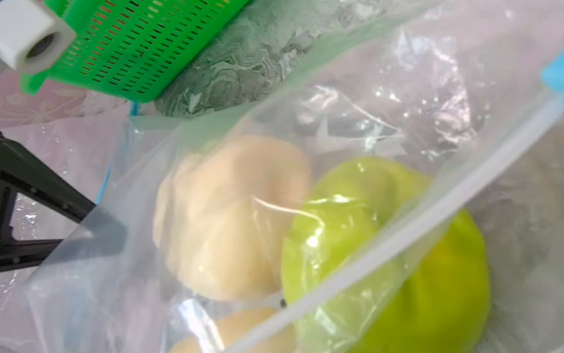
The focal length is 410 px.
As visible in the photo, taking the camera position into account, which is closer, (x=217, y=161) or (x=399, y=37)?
(x=217, y=161)

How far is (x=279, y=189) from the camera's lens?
17.4 centimetres

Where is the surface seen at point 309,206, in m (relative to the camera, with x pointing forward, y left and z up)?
(0.131, -0.010, -0.009)

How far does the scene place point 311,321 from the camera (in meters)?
0.12

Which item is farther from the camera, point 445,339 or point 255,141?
point 255,141

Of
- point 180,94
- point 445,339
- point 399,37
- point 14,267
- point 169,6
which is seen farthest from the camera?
point 180,94

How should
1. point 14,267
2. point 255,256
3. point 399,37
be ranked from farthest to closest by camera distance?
point 14,267, point 399,37, point 255,256

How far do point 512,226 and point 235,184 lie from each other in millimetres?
108

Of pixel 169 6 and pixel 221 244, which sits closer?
pixel 221 244

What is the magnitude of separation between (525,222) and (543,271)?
0.059 feet

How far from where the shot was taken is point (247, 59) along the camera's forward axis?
0.35m

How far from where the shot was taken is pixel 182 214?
18.4 cm

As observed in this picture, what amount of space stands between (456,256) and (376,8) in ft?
0.56

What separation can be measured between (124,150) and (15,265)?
249 mm

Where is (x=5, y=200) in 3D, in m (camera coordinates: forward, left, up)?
(0.265, 0.144, -0.014)

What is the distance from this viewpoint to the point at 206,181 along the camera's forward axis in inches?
7.07

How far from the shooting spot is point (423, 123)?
0.19 metres

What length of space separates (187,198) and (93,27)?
24.8cm

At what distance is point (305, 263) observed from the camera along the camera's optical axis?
0.401 feet

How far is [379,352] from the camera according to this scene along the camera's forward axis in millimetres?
110

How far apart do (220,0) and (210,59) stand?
0.06 meters

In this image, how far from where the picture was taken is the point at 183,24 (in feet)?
1.25

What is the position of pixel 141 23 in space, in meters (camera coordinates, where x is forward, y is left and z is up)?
(0.377, 0.106, 0.112)
